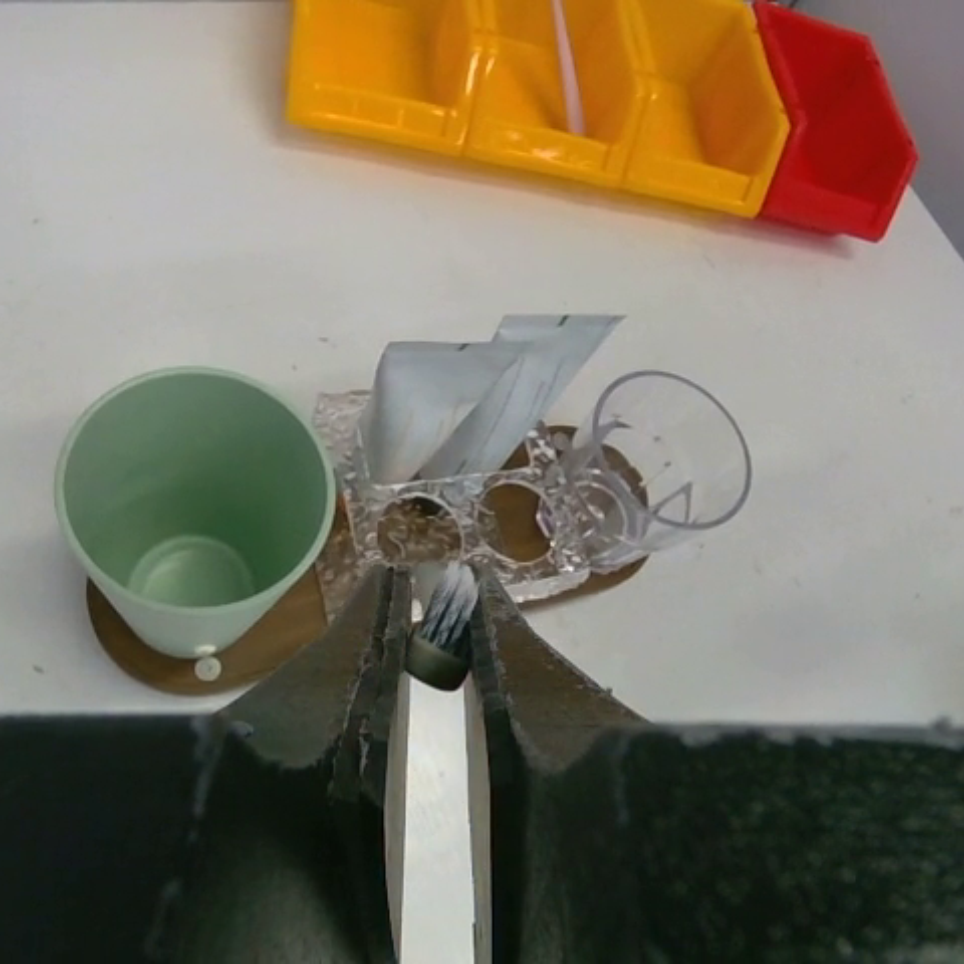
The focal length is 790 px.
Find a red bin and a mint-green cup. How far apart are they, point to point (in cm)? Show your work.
Red bin: at (846, 165), depth ≈ 66.4 cm
Mint-green cup: at (193, 483), depth ≈ 32.9 cm
Offset in the image plane ≈ 52.7 cm
Depth offset = 66.4 − 32.9 = 33.5 cm
Distance = √(offset in the image plane² + depth offset²) = √(52.7² + 33.5²) = 62.4 cm
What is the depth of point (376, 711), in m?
0.10
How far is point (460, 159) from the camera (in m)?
0.57
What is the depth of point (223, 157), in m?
0.51
